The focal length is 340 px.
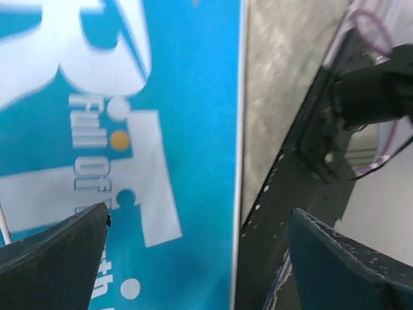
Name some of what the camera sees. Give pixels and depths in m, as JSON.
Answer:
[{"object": "black rail", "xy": [279, 223], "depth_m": 0.323}]

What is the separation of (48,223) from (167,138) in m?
0.09

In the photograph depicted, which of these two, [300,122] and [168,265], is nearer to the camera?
[168,265]

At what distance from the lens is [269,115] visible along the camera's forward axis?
33.0 centimetres

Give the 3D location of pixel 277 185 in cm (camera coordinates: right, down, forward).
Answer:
(6.9, 2.9, 32.6)

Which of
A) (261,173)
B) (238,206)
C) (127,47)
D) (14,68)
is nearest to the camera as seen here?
(14,68)

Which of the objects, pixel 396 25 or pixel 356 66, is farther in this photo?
pixel 396 25

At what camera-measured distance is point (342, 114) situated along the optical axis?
0.37m

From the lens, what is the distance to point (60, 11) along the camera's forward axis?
195mm

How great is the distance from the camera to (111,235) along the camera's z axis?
20.7 cm

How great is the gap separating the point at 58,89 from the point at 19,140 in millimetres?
35

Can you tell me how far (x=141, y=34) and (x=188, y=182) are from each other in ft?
0.35

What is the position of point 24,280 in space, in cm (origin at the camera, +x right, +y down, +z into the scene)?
(-4.6, 3.1, 8.2)

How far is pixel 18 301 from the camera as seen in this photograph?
3.15 inches

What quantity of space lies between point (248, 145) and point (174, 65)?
0.349 ft

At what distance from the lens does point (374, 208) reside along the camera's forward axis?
1.444 ft

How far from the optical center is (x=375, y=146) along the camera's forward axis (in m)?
0.45

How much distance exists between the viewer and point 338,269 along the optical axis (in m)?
0.09
